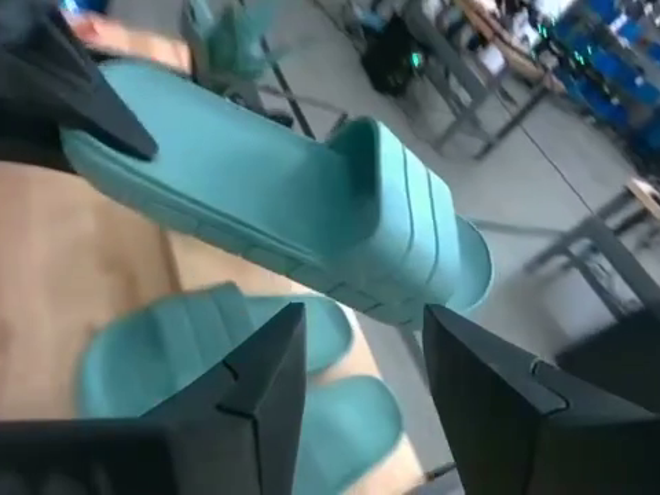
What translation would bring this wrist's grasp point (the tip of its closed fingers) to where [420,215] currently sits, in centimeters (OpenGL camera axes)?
(3.3, 3.4, -11.4)

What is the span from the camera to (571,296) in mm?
3020

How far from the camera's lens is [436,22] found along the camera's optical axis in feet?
11.11

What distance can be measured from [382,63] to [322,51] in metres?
0.47

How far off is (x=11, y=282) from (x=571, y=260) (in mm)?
3165

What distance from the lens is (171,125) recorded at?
20.7cm

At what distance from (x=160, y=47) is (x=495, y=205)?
290.0cm

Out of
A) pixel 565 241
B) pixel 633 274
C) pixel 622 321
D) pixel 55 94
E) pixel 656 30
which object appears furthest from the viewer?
pixel 656 30

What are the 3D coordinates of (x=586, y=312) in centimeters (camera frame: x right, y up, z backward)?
(172.7, -43.9, -299.9)

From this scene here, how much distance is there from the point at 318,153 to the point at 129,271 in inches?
11.90

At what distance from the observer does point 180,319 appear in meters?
0.35

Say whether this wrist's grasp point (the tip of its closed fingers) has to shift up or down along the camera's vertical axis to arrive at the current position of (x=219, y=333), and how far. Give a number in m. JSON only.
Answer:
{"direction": "down", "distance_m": 0.049}

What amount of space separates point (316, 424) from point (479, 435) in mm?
320

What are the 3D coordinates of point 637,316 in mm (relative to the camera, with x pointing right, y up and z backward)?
(1507, -340, -2177)

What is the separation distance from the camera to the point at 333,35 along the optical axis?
3650 mm

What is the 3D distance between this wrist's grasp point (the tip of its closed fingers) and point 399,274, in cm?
10.5

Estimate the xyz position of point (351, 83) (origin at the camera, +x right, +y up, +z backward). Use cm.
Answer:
(15.4, 119.2, -324.2)

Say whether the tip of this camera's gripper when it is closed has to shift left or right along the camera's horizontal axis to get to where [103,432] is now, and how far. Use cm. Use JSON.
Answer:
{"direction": "left", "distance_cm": 2.9}

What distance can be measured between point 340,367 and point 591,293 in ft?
10.87

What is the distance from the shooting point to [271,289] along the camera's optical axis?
494 millimetres

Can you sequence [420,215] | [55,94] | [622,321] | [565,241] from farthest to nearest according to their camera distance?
1. [565,241]
2. [622,321]
3. [420,215]
4. [55,94]

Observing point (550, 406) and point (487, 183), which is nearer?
point (550, 406)

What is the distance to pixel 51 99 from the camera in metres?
0.17

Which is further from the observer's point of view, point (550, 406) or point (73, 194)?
point (73, 194)

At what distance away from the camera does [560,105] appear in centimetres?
587.9

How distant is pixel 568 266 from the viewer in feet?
10.40

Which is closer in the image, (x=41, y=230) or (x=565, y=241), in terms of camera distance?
(x=41, y=230)
